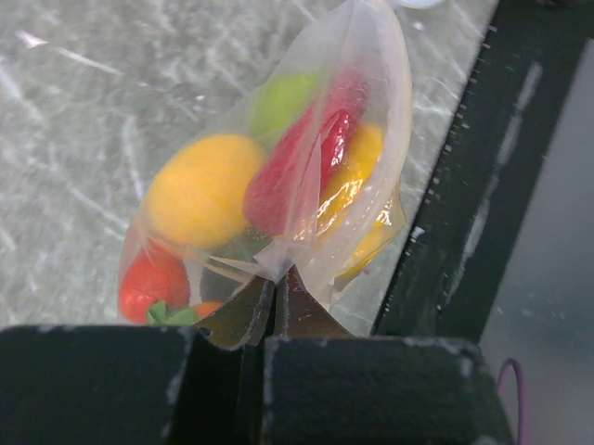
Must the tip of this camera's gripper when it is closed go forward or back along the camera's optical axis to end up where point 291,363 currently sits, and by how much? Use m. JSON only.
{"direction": "back", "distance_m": 0.117}

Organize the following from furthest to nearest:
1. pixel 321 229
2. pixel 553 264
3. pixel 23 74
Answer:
pixel 553 264 → pixel 23 74 → pixel 321 229

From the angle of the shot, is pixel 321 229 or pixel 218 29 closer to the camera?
pixel 321 229

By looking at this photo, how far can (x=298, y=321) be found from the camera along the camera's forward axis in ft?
0.278

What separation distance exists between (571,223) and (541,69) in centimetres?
18.0

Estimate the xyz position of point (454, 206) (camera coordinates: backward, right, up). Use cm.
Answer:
(-39.9, 17.5, 2.0)

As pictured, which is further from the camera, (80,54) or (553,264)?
(553,264)

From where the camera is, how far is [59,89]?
34.3 centimetres

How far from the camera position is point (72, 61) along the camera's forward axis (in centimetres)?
34.3

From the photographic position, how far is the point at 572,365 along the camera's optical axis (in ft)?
1.402

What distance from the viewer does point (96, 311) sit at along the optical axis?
35.7 centimetres

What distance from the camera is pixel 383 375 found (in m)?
0.031

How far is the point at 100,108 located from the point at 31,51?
0.079 metres

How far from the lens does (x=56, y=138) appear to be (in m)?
0.344

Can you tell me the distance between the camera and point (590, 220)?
16.59 inches

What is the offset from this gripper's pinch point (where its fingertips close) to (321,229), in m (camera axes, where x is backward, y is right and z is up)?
(0.000, 0.016, 0.016)

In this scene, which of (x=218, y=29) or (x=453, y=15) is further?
(x=453, y=15)

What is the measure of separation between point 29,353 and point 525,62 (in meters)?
0.502

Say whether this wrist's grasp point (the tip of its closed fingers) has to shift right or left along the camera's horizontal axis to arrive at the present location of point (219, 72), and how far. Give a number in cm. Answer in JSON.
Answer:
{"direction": "left", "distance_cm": 7.0}

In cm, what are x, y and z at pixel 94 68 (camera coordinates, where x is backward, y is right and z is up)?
(-34.6, -19.4, 15.1)

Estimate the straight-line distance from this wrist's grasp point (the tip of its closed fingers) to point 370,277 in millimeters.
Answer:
263

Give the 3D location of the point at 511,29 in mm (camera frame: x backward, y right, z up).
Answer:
(-398, 240, 217)

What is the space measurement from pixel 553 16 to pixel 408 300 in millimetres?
358

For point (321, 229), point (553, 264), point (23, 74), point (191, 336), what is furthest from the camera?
point (553, 264)

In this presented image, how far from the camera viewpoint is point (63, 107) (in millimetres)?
344

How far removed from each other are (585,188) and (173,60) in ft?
1.567

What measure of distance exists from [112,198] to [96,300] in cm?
10.2
